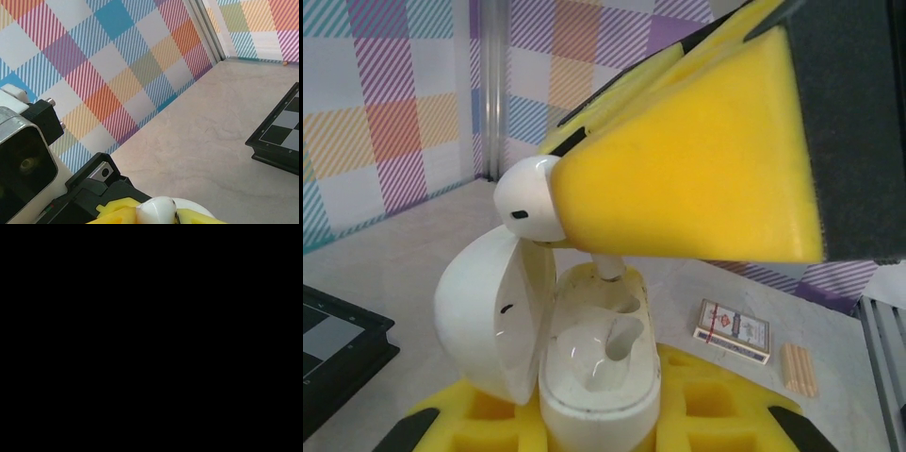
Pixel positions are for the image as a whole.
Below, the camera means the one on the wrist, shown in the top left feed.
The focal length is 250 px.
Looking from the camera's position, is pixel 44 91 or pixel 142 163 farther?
pixel 44 91

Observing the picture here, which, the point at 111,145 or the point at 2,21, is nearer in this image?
the point at 2,21

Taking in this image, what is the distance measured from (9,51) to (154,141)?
17.13 inches

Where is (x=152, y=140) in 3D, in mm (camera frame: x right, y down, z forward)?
(10, 79, 686)

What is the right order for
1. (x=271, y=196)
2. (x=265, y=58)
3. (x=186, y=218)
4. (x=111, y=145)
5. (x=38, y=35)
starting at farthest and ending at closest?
(x=111, y=145), (x=265, y=58), (x=38, y=35), (x=271, y=196), (x=186, y=218)

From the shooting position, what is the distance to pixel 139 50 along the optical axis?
0.78m

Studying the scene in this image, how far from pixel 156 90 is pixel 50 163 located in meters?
0.72

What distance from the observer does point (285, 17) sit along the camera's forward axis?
586 millimetres

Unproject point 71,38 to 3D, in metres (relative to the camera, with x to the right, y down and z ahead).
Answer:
(-0.212, -0.198, 0.690)

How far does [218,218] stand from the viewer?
40.3cm

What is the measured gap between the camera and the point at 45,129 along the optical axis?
127 mm

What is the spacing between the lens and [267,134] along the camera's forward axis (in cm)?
43.3

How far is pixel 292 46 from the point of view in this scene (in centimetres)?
62.2

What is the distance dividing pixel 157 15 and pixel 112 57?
0.19 meters

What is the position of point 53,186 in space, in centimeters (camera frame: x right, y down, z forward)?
(-5.9, 4.6, 15.2)

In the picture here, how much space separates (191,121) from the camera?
0.66 meters

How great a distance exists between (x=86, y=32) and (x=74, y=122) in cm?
26.0

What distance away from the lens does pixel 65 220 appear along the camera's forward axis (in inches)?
5.31

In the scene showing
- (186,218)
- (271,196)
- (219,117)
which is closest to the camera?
(186,218)

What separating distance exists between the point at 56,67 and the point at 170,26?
370mm

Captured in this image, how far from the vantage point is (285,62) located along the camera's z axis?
2.166ft

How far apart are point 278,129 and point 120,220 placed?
16.63 inches

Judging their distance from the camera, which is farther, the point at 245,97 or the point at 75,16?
the point at 75,16
